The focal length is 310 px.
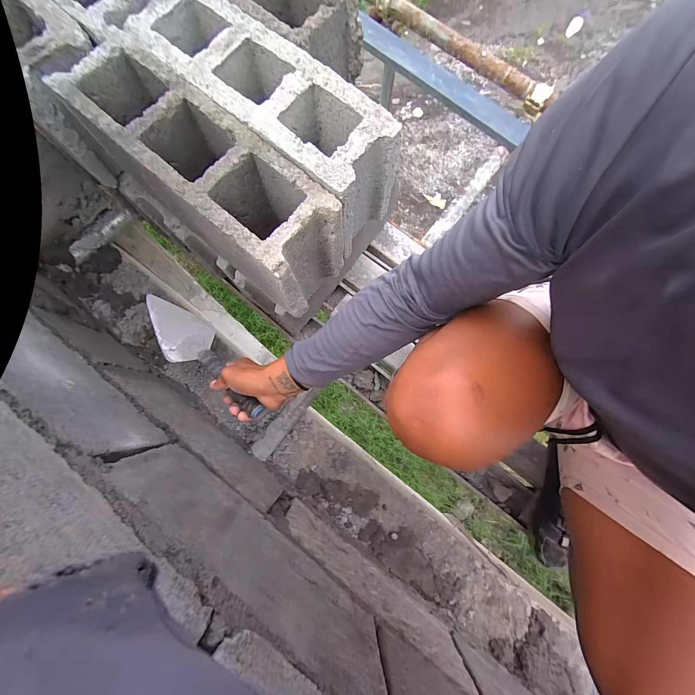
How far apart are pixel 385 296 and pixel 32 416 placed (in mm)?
401

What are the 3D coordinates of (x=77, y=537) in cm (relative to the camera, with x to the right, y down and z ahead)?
(-20.7, 14.6, 23.9)

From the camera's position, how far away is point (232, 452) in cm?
63.5

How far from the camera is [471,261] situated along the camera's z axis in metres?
0.279

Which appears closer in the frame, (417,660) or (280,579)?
(280,579)

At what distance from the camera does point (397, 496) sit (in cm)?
73.5

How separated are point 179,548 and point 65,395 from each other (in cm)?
25.5

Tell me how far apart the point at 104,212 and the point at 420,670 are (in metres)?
1.182

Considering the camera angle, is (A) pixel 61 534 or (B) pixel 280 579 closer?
(A) pixel 61 534

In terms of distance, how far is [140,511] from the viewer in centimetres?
30.9

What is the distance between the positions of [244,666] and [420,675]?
1.022ft

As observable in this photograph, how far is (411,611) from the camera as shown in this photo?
1.893ft

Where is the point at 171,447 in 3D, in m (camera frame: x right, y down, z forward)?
(-0.264, 0.150, 0.465)

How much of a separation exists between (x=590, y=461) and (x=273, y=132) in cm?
60.6

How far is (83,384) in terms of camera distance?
45.2 centimetres

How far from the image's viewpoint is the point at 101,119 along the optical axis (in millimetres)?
381

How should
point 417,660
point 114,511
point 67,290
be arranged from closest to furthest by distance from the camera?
point 114,511
point 417,660
point 67,290

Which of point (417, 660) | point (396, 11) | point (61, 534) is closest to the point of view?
point (61, 534)

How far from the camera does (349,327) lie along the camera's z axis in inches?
16.22

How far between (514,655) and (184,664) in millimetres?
919

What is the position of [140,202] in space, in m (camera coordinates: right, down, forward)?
(-0.388, -0.271, 0.583)

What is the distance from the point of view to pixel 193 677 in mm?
80

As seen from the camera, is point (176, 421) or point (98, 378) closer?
point (98, 378)
